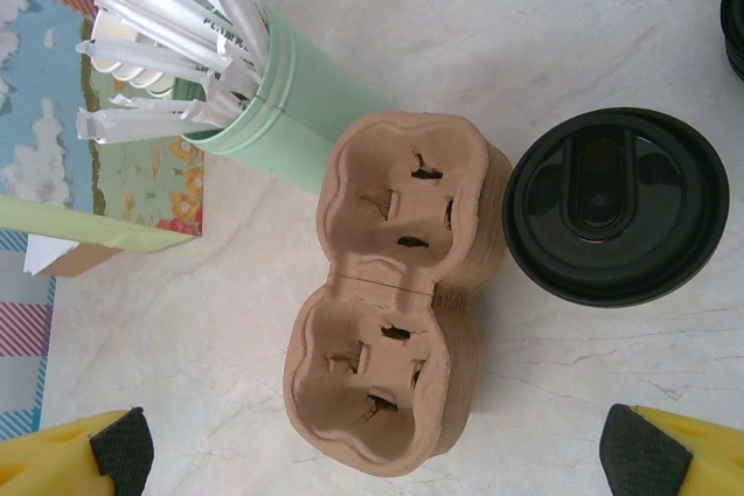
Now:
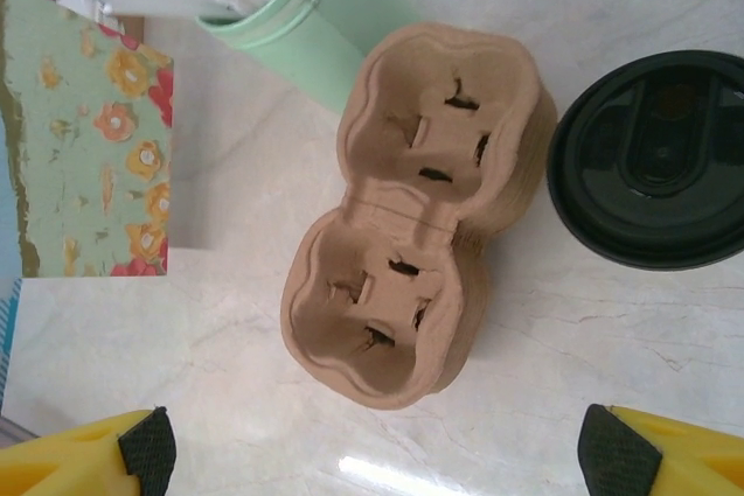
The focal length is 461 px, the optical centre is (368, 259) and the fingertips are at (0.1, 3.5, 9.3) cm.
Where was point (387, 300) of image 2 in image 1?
[384, 366]
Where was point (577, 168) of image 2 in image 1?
[527, 224]
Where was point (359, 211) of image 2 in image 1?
[344, 286]
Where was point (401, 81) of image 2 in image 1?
[368, 163]
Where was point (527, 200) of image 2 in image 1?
[499, 254]
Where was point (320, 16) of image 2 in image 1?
[289, 118]
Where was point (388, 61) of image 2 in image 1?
[353, 148]
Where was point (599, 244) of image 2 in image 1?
[562, 289]
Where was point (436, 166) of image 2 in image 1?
[412, 234]
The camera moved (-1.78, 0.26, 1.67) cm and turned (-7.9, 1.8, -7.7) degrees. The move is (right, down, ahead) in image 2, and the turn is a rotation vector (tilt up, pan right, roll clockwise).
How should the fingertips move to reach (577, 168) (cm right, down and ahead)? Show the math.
In image 1: (527, 224)
Lens distortion: small
Without the rotation = (527, 224) rotated by (7.9, -1.8, 7.7) degrees = (521, 181)
Disparity in x = 521 − 577 = -56 px
Pixels from centre = 521 − 368 = 153 px
Depth = (focal length × move right − pixels from centre × move ahead) / disparity = (461 × (-1.78) − 153 × 1.67) / (-56) = (-820.58 − 255.51) / (-56) = -1076.09 / (-56) = 19.2 cm
Right of the camera = (x − centre x) × depth / focal length = (577 − 368) × 19.2 / 461 = 8.7 cm
Down from the camera = (y − centre y) × depth / focal length = (168 − 259) × 19.2 / 461 = -3.8 cm
Offset = (right, down, depth) − fingertips = (8.7, -3.8, 19.2) − (0.1, 3.5, 9.3) = (8.6, -7.3, 9.9) cm
Is that point where the fingertips would close? no
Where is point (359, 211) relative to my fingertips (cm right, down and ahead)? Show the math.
In image 1: (344, 286)
Lens distortion: small
Without the rotation = (344, 286) rotated by (7.9, -1.8, 7.7) degrees = (330, 218)
Disparity in x = 330 − 359 = -29 px
Pixels from centre = 330 − 368 = -38 px
Depth = (focal length × move right − pixels from centre × move ahead) / disparity = (461 × (-1.78) − (-38) × 1.67) / (-29) = (-820.58 − (-63.46)) / (-29) = -757.12 / (-29) = 26.1 cm
Right of the camera = (x − centre x) × depth / focal length = (359 − 368) × 26.1 / 461 = -0.5 cm
Down from the camera = (y − centre y) × depth / focal length = (211 − 259) × 26.1 / 461 = -2.7 cm
Offset = (right, down, depth) − fingertips = (-0.5, -2.7, 26.1) − (0.1, 3.5, 9.3) = (-0.6, -6.2, 16.8) cm
Is that point where the fingertips would close? no
